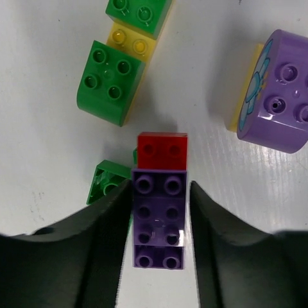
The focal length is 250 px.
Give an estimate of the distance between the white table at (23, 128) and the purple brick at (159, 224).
~136 millimeters

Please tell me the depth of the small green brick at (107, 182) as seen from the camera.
~186 millimeters

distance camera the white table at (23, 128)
~204 millimeters

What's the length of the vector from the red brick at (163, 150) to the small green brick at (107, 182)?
~55 millimeters

